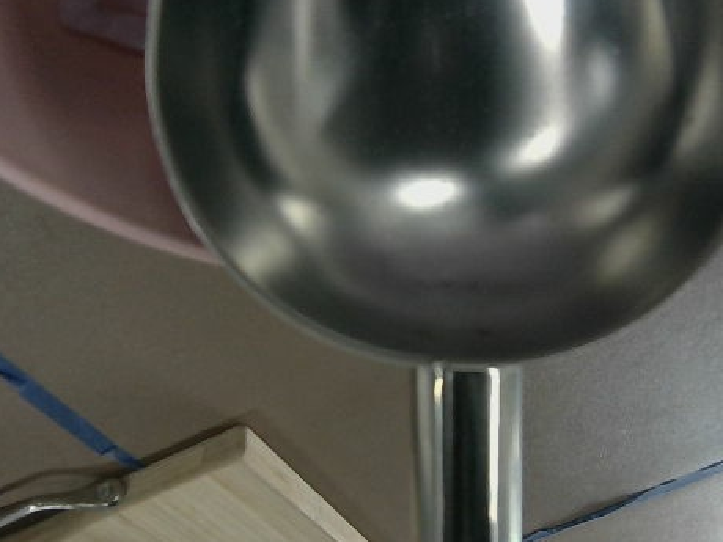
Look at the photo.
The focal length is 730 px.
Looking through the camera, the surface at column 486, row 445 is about 10.6 cm away.
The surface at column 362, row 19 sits 10.0 cm from the camera.
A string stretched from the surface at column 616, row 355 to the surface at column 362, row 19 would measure 25.9 cm.
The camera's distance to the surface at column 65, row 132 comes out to 13.7 cm.
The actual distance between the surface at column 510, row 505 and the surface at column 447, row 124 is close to 5.7 cm.
